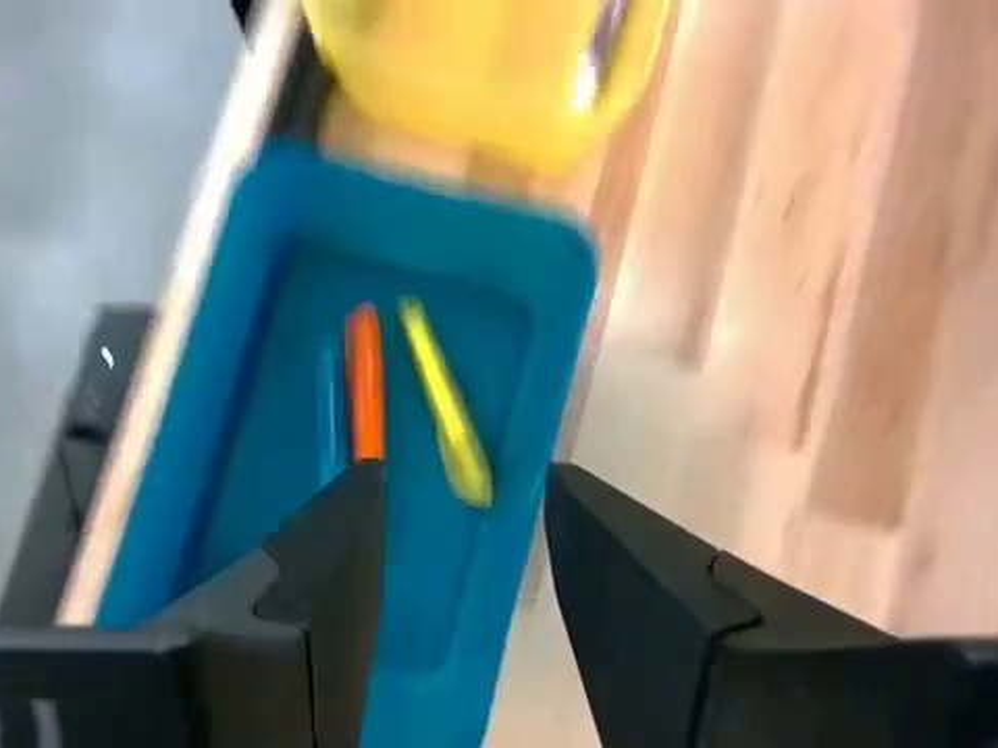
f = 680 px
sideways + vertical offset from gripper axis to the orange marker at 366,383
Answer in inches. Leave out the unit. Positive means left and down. 1.2, 1.6
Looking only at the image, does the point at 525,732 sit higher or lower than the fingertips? lower
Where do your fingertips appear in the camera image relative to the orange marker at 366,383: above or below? below
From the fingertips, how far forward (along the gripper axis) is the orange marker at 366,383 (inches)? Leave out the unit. 6.6
